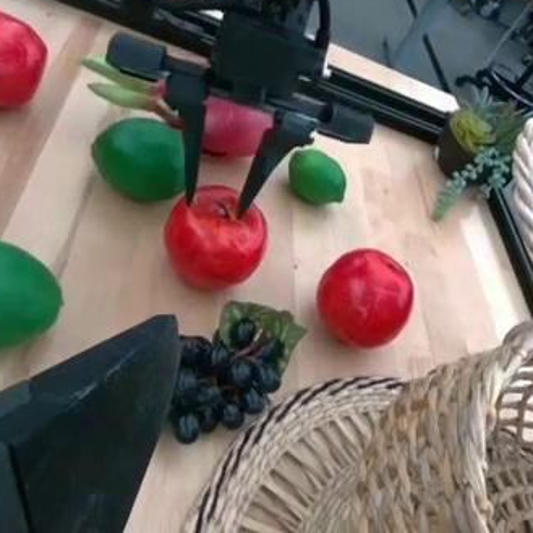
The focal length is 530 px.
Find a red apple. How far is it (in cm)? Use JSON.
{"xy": [214, 242], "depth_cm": 37.8}
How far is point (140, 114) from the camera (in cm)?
52.2
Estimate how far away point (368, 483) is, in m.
0.272
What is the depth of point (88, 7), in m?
0.589
